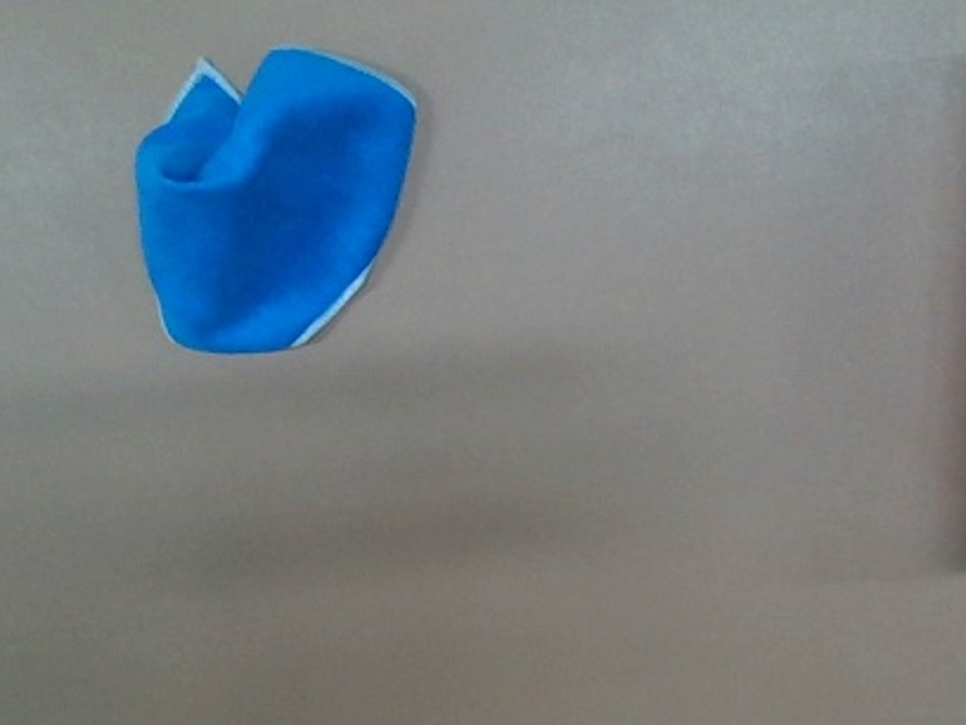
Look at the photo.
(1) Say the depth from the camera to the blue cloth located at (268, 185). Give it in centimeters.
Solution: Approximately 52.0 cm.
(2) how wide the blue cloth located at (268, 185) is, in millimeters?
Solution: Approximately 144 mm.
